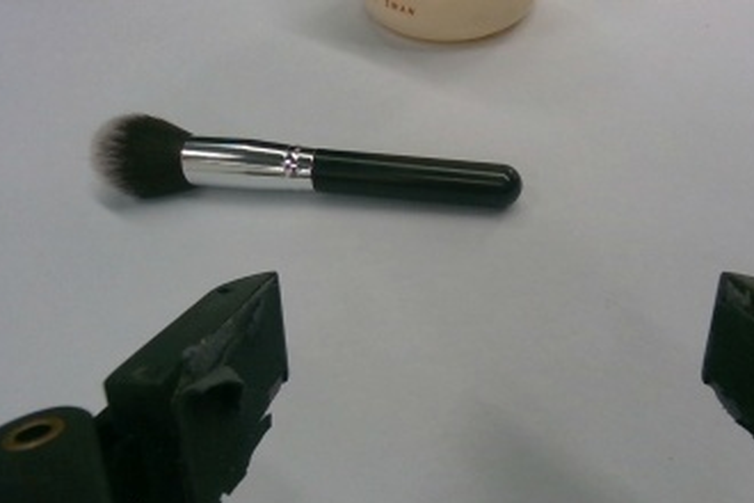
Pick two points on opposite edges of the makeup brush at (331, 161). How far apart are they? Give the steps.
True size ≈ 15.5 cm
Edges: (94, 155), (505, 166)
Size in the image = sqrt((505 - 94)^2 + (166 - 155)^2) = 411 px
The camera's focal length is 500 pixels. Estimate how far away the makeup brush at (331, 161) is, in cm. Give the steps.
Depth = focal length * true size / size in the image = 500 * 15.5 / 411 = 18.9 cm
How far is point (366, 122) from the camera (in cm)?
22.9
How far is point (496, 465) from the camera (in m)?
0.14
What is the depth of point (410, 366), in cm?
15.8
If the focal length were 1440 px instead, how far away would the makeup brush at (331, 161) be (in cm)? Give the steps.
Depth = focal length * true size / size in the image = 1440 * 15.5 / 411 = 54.3 cm
